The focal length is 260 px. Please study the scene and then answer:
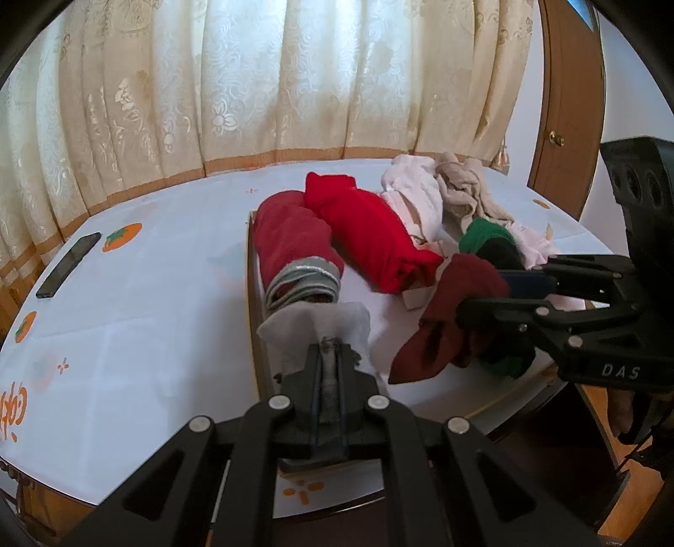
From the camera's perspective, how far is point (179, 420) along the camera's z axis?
0.126 metres

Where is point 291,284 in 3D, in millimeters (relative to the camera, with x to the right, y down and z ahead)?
(-25, -2, 166)

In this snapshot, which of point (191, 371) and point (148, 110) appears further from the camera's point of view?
point (148, 110)

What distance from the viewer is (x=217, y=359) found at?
0.534ft

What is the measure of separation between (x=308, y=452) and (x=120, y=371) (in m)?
0.177

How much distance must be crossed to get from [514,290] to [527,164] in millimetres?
1028

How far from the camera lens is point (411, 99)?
471mm

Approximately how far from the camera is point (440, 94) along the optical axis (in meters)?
0.459

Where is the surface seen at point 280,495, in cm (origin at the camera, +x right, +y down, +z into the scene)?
(-2.5, 10.7, 9.9)

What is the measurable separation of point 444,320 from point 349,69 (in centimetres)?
55.1

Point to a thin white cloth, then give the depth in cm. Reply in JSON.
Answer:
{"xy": [316, 324], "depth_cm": 12.1}

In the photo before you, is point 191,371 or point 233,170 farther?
point 233,170

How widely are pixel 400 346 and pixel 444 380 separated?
0.133ft

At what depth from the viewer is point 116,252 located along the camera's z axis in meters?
0.274

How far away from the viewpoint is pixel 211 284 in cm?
22.3

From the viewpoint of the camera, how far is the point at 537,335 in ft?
0.290

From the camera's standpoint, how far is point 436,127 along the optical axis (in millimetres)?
529

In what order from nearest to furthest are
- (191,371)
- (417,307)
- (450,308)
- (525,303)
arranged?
(525,303)
(450,308)
(191,371)
(417,307)
